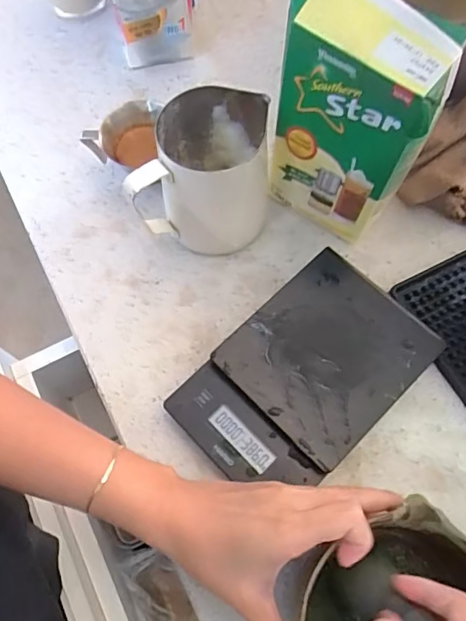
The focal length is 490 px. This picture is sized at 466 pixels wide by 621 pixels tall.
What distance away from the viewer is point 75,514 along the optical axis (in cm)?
42.5

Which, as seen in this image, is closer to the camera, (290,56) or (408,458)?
(290,56)

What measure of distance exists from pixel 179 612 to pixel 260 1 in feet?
2.125

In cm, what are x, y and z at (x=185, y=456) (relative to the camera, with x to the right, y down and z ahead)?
(-3.7, 11.3, 37.5)

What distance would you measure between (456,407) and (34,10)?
0.582 m

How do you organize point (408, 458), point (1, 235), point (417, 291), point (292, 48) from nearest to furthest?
point (292, 48) < point (408, 458) < point (417, 291) < point (1, 235)

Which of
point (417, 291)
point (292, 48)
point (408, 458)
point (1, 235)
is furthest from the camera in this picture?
point (1, 235)

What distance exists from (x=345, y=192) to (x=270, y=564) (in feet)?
0.891

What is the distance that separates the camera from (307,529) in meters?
0.270

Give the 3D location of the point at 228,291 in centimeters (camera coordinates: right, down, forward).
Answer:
(-0.4, -1.6, 42.5)

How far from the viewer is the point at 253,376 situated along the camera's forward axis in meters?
0.367

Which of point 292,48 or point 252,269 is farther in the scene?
point 252,269

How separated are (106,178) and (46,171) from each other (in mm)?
60

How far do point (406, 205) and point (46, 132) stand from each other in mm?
353

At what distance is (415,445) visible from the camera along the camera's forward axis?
1.243ft

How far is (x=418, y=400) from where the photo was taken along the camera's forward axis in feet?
1.278

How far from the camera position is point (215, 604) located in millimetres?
334

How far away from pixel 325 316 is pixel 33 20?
0.462 m

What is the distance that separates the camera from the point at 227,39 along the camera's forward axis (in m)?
0.540

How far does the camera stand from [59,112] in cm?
48.8

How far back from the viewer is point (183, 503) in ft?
0.958

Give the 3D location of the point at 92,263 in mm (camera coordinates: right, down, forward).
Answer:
(-125, -42, 431)

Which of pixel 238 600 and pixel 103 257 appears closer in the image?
pixel 238 600
